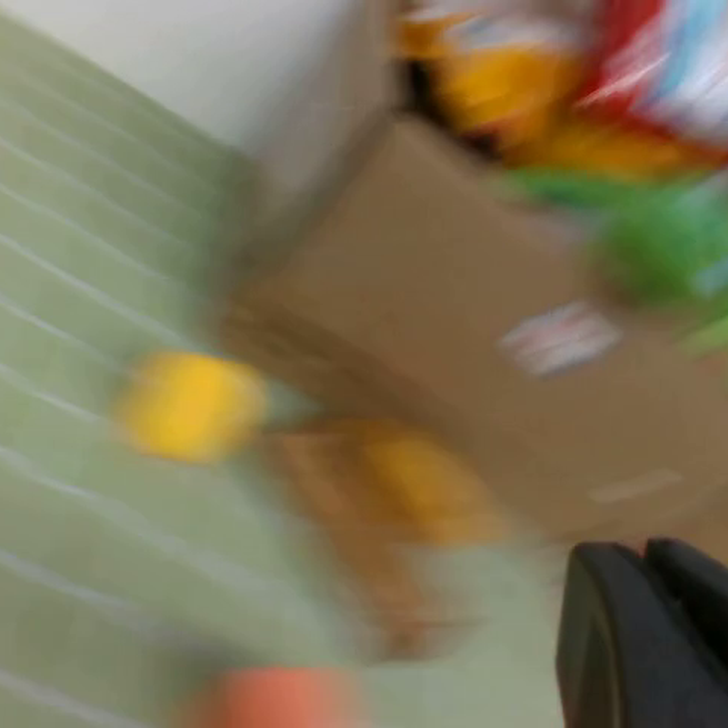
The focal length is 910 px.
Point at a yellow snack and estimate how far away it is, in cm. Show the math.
Location: (194, 405)
Edges: (181, 460), (202, 355)
Size in pixels = √((202 - 181)² + (460 - 355)²) = 107 px
Real size ≈ 4.6 cm
Depth = focal length · real size / size in pixels = 910 · 4.6 / 107 = 39.1 cm
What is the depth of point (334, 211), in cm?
40.5
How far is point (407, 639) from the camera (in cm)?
40.3
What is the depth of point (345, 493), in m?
0.428
